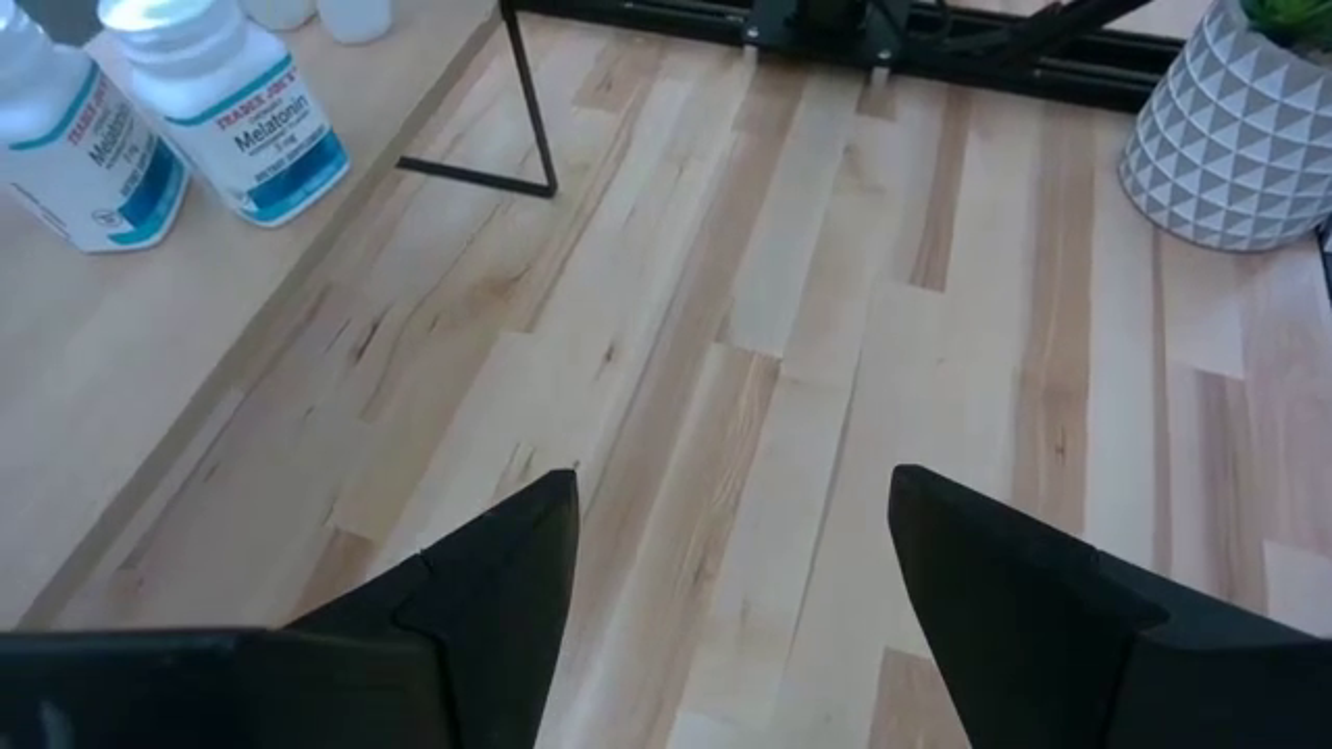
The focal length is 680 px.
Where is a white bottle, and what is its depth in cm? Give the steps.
Position in the image: (215, 80)
Edge pixels: (170, 132), (280, 41)
Apparent size = √((280 − 170)² + (132 − 41)²) = 143 px
True size ≈ 5.4 cm
Depth = focal length × true size / apparent size = 680 × 5.4 / 143 = 25.7 cm
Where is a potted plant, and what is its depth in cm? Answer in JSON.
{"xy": [1228, 155], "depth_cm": 40.2}
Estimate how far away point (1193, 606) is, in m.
0.06
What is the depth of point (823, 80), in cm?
55.4
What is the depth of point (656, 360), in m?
0.42
